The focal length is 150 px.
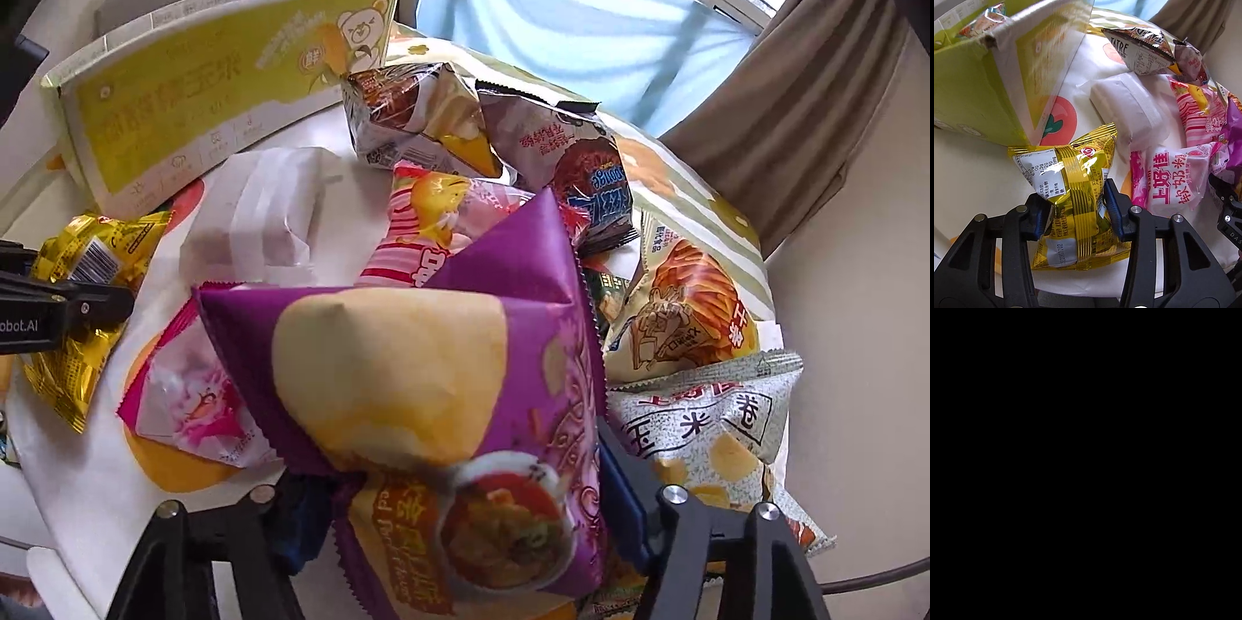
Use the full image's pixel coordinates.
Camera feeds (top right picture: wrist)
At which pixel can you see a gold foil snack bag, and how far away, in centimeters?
(1070, 170), 8.7 centimeters

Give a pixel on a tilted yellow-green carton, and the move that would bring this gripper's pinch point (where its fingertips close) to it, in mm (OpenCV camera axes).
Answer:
(968, 94), offset (-51, -56, -83)

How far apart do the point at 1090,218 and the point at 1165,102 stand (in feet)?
0.61

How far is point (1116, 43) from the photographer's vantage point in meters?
0.16

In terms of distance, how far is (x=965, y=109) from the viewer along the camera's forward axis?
0.06 metres

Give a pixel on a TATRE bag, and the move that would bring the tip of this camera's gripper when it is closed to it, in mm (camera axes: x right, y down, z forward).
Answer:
[1141, 54], offset (78, -151, 11)

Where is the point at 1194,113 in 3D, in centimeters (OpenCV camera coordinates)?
(13.4, -4.7, 14.1)

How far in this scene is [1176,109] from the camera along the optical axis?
18.2cm

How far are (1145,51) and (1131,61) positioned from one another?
3.0 cm

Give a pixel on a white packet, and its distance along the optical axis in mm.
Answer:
(1127, 106), 130 mm

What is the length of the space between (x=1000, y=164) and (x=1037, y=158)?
2.50 inches

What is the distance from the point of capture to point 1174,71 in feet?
0.58

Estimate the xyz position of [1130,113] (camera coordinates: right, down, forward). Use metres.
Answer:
(0.040, -0.037, 0.128)

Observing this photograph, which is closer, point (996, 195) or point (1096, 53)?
point (996, 195)

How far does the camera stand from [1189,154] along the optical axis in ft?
0.38

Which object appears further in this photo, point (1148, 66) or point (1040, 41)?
point (1148, 66)

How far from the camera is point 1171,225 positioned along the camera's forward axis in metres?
0.07

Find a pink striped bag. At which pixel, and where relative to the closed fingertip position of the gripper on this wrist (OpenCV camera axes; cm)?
[1196,113], offset (14.3, -7.5, 0.8)

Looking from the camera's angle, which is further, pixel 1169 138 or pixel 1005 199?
pixel 1169 138

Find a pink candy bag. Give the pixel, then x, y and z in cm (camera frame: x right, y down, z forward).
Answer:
(1170, 180), at (7.6, 2.5, 11.8)

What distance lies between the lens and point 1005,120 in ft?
0.24

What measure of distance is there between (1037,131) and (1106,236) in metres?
0.10

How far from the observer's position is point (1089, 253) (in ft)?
0.27
